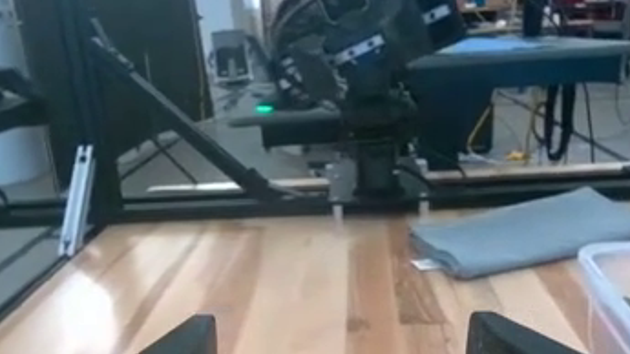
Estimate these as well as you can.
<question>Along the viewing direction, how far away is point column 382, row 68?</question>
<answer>About 58.6 centimetres.</answer>
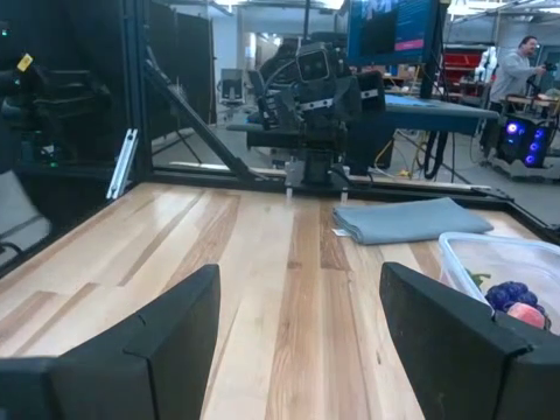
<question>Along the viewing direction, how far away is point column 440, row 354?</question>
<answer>About 7.7 centimetres.</answer>
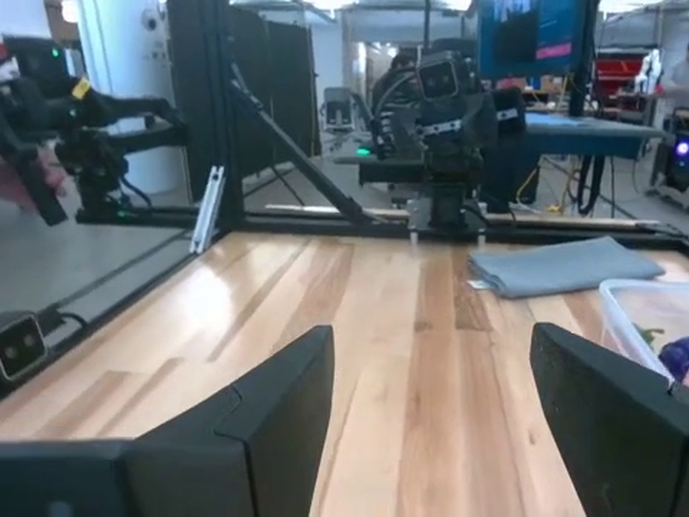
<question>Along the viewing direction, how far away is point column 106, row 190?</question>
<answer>About 82.3 centimetres.</answer>
